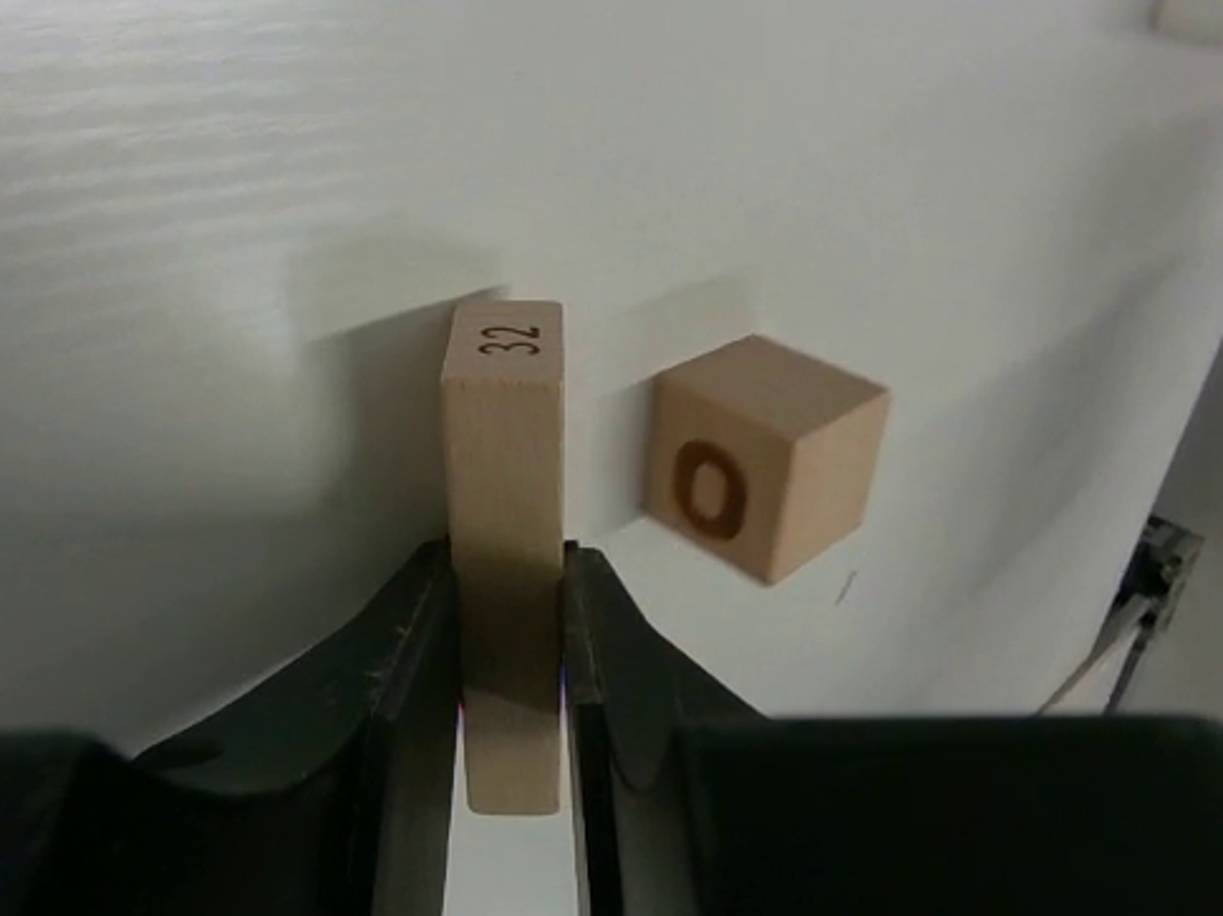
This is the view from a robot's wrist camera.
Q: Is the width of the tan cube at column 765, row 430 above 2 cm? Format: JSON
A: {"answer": true}
